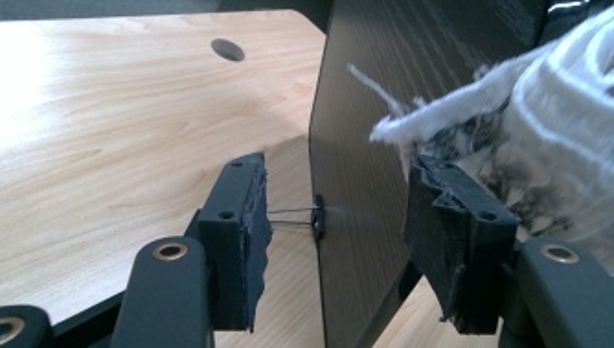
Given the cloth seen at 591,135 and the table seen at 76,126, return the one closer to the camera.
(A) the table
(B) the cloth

B

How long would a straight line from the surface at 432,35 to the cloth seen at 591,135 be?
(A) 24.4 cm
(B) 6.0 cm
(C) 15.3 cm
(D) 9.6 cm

D

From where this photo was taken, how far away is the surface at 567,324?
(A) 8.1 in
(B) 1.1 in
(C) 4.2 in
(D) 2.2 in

D

